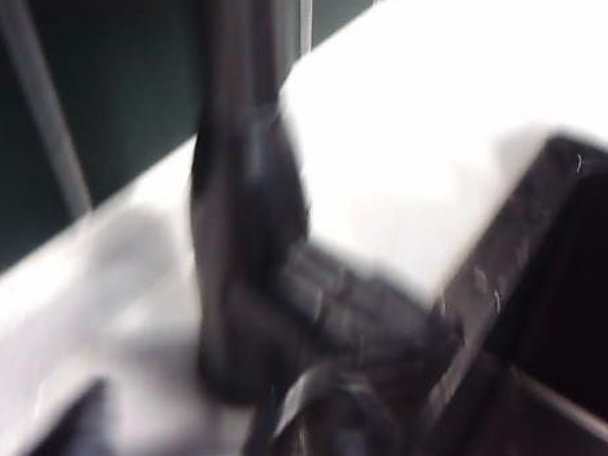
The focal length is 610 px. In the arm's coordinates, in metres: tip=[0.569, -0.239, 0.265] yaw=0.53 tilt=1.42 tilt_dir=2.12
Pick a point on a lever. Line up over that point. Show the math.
Lever: pixel (347, 301)
Where the gripper would land: (232, 429)
Offset right in the picture ≈ 0.022 m
Offset up in the picture ≈ 0.059 m
Picture right, in the arm's axes = (cos(yaw), sin(yaw)) = (cos(0.53), sin(0.53)) = (0.863, 0.506)
Picture up, in the arm's axes = (-sin(yaw), cos(yaw)) = (-0.506, 0.863)
Move = offset right × picture right + offset up × picture up = 0.022 × (0.863, 0.506) + 0.059 × (-0.506, 0.863) = (-0.011, 0.062) m
New position = tip + move = (0.569, -0.239) + (-0.011, 0.062) = (0.558, -0.177) m
Length of the move = √((-0.011)² + 0.062²) = 0.063 m
Lined up before the move (within 0.02 m)? 0.063 ≥ 0.02, so no
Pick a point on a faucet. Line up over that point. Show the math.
Faucet: pixel (248, 100)
Where the gripper would land: (232, 429)
Offset right in the picture ≈ -0.001 m
Offset up in the picture ≈ 0.077 m
Picture right, in the arm's axes = (cos(yaw), sin(yaw)) = (cos(0.53), sin(0.53)) = (0.863, 0.506)
Picture up, in the arm's axes = (-sin(yaw), cos(yaw)) = (-0.506, 0.863)
Move = offset right × picture right + offset up × picture up = -0.001 × (0.863, 0.506) + 0.077 × (-0.506, 0.863) = (-0.040, 0.066) m
New position = tip + move = (0.569, -0.239) + (-0.040, 0.066) = (0.529, -0.173) m
Length of the move = √((-0.040)² + 0.066²) = 0.077 m
Lined up before the move (within 0.02 m)? 0.077 ≥ 0.02, so no
